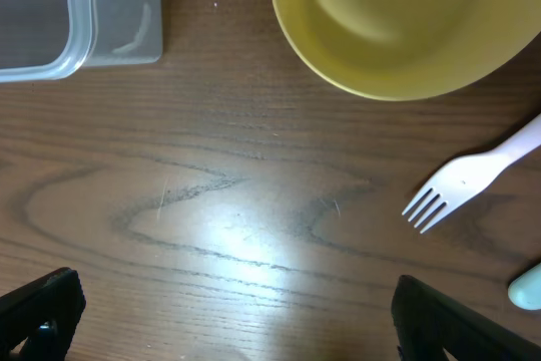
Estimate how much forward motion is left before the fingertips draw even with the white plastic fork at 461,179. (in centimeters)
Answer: Something like 10.1 cm.
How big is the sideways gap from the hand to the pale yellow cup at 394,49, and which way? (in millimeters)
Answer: 89 mm right.
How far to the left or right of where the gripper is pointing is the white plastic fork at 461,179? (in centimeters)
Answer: I'd say 13.4 cm right.
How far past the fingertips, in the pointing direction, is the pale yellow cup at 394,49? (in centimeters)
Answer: Roughly 12.2 cm ahead of the tips.
